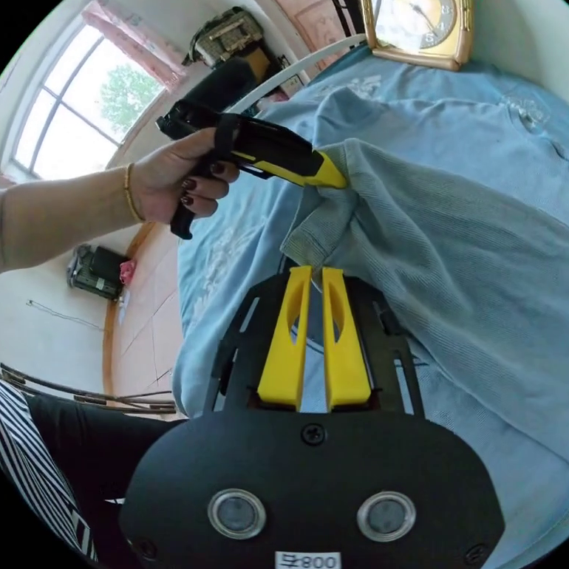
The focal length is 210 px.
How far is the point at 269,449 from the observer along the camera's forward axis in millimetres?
44

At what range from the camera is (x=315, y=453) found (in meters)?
0.042

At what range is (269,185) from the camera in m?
0.442

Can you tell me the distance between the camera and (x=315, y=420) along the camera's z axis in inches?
1.95

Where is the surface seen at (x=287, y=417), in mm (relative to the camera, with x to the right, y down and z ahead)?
(0, 37, 51)

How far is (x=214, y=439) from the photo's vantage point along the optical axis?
46 millimetres

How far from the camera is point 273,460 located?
4.2cm

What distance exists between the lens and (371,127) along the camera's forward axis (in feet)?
1.154

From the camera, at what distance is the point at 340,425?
0.047m

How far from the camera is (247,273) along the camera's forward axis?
39.5 cm
